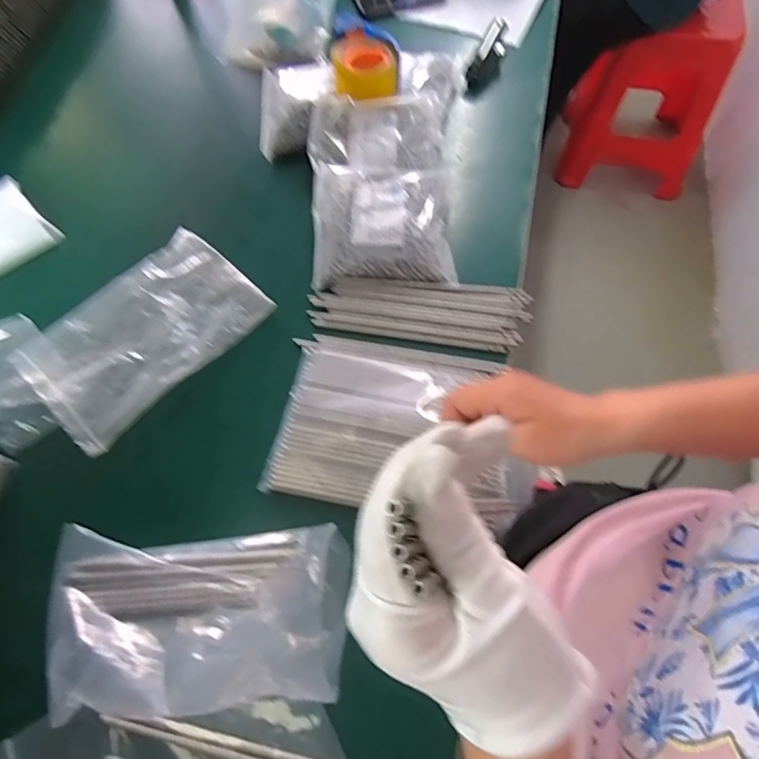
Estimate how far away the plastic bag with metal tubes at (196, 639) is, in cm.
50.7
